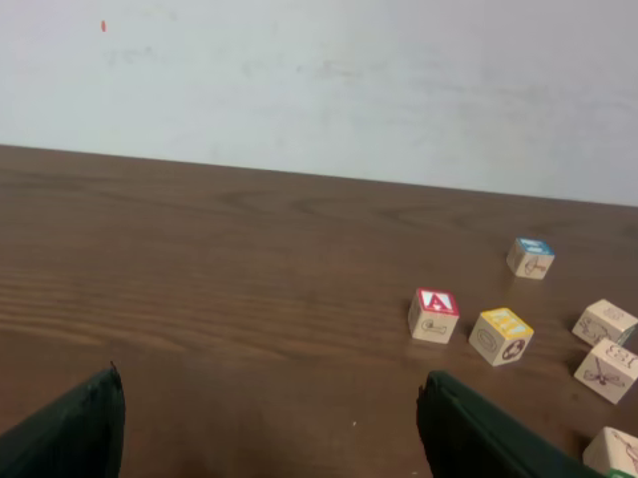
Q1. If the camera were pointing due south, would the white snail block at pixel (622, 457) be east or west of the yellow block at pixel (501, 318)?
A1. west

Q2. Reading the scene left to right like a line of text, which comes first, the yellow block at pixel (501, 318) or the white snail block at pixel (622, 457)?
A2. the yellow block

Q3. Reading the picture as a north-up map, is the white snail block at pixel (622, 457) further south than the whitish block at pixel (610, 369)?
A3. yes

Q4. If the image centre were the origin and the x-axis pointed left, would the whitish block at pixel (610, 369)'s x value be negative or positive?
A4. negative

Q5. To measure how far the whitish block at pixel (610, 369) is from the gripper, holding the tape's zero end at the gripper, which way would the tape run as seen from the camera, right or left?
A5. right

Q6. Sliding a ruler held flat across the picture from its bottom edge upward, which of the whitish block at pixel (610, 369) or the white snail block at pixel (622, 457) does the ruler reach first?
A6. the white snail block

